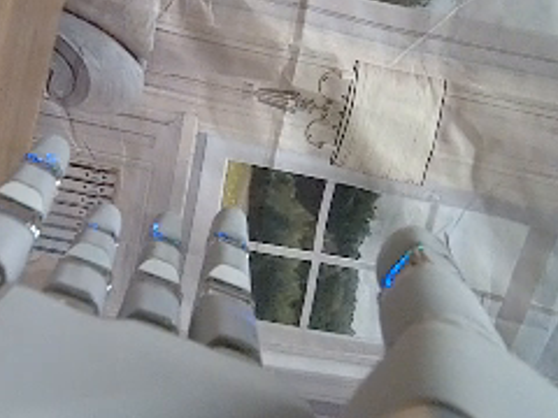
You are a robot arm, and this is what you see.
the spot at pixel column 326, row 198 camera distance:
62.8 centimetres
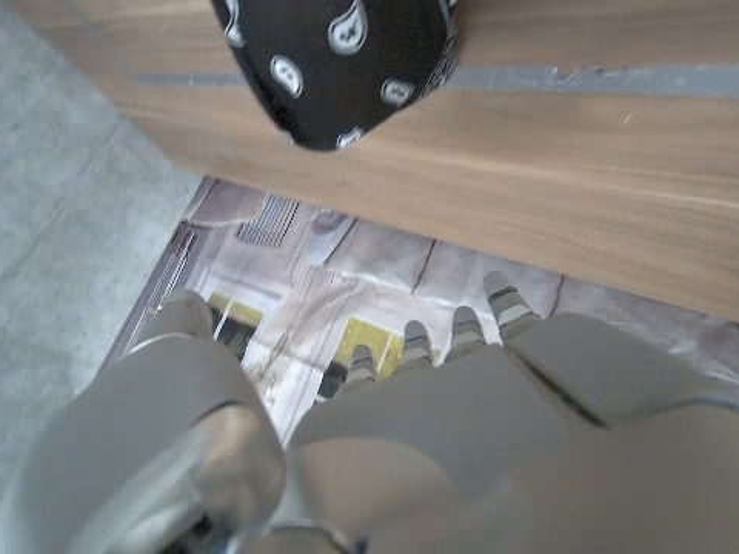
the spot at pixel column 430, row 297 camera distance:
51.3 centimetres
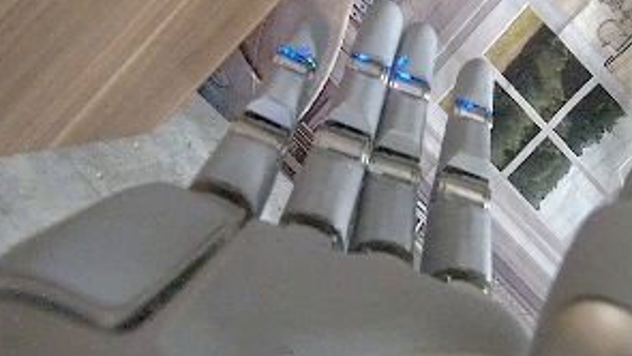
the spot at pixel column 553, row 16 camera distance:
54.6 centimetres
